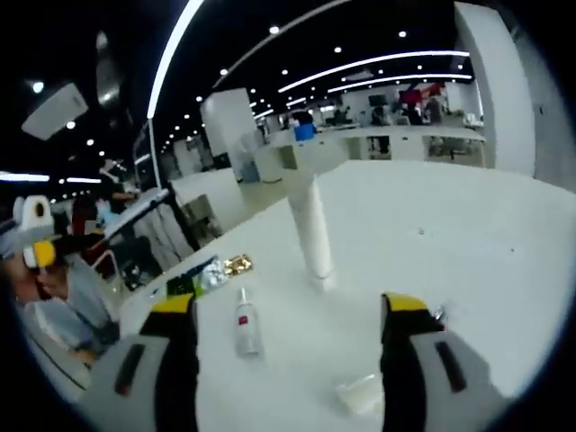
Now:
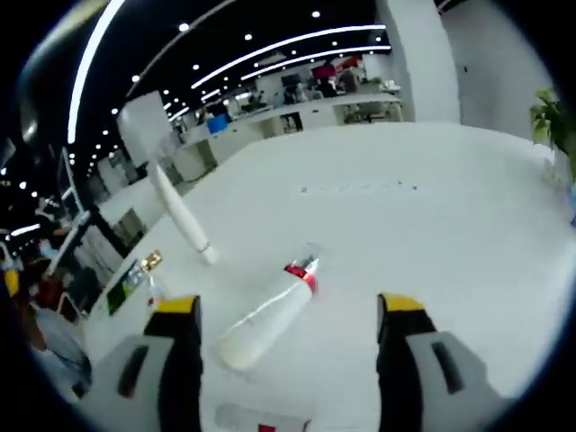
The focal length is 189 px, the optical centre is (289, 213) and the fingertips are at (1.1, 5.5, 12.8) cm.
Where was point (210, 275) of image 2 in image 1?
[315, 302]
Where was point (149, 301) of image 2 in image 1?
[242, 319]
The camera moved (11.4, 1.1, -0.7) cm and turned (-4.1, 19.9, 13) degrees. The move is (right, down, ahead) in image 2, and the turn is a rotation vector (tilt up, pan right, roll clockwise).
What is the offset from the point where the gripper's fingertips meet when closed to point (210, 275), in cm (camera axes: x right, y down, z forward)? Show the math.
Match in image 1: (315, 302)
Lens distortion: too large to triangulate
Depth by eye: about 27.4 cm
Right of the camera: about -12.7 cm
Down from the camera: about 10.0 cm
Offset = (right, down, depth) - fingertips = (-12.7, 10.0, 27.4) - (1.1, 5.5, 12.8) = (-13.8, 4.5, 14.6) cm
Between the fingers? no
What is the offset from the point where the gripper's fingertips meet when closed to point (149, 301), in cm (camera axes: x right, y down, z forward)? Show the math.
Match in image 1: (242, 319)
Lens distortion: too large to triangulate
Depth by eye: about 21.5 cm
Right of the camera: about -22.2 cm
Down from the camera: about 14.1 cm
Offset = (right, down, depth) - fingertips = (-22.2, 14.1, 21.5) - (1.1, 5.5, 12.8) = (-23.3, 8.6, 8.7) cm
Between the fingers? no
